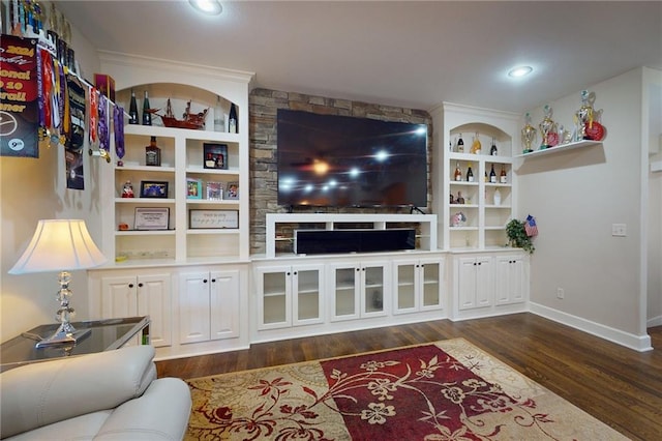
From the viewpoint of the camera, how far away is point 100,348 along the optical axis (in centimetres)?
143

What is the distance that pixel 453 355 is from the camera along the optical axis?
97.3 inches

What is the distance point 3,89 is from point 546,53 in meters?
3.56

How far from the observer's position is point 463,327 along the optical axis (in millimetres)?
3133

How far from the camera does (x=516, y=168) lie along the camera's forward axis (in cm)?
378

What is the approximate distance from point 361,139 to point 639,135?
260 cm

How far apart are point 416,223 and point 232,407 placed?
2830 mm

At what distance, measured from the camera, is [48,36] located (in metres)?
1.55

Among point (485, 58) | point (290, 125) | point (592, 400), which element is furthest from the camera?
point (290, 125)

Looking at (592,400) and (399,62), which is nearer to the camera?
(592,400)

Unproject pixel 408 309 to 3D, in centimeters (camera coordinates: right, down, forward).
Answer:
(91, 104, 326)

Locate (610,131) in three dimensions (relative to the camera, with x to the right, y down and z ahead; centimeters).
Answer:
(283, -90, 279)

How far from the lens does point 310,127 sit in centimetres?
303

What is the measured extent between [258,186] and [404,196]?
1.76 m

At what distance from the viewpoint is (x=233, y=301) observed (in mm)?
2592

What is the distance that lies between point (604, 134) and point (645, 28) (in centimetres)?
109

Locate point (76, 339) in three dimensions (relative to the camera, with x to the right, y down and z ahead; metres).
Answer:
(-1.37, 0.64, 1.49)

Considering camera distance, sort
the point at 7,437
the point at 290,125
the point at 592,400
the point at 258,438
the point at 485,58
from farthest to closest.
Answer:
the point at 290,125 → the point at 485,58 → the point at 592,400 → the point at 258,438 → the point at 7,437

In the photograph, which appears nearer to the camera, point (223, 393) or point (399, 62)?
point (223, 393)

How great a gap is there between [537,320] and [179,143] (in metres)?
4.41

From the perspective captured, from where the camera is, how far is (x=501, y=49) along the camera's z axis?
2.27 metres

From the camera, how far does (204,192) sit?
2828mm
